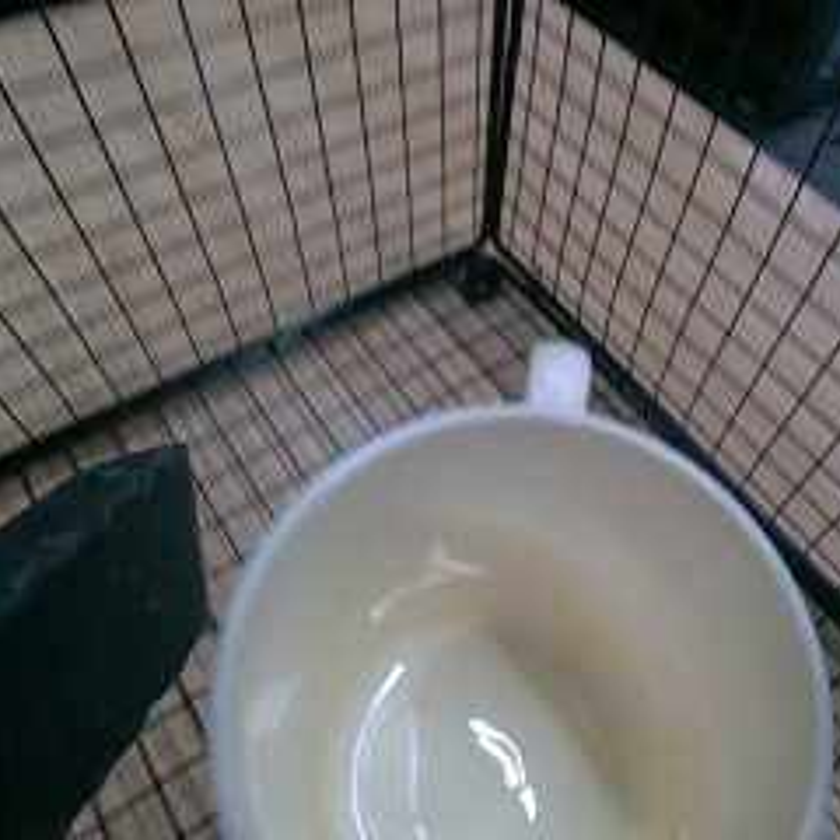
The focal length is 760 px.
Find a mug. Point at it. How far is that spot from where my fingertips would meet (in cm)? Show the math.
Where the fingertips would meet: pixel (569, 463), depth ≈ 11.2 cm
Mug: pixel (509, 533), depth ≈ 14.5 cm
Forward = object depth - fingertip depth = 14.5 - 11.2 = 3.3 cm
Right of the fingertips ≈ -0.9 cm
Down from the fingertips ≈ 1.5 cm
Distance = √(forward² + right² + down²) = √(3.3² + (-0.9)² + 1.5²) = 3.7 cm
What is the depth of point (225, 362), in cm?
23.2
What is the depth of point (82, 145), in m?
0.298
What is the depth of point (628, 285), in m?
0.275
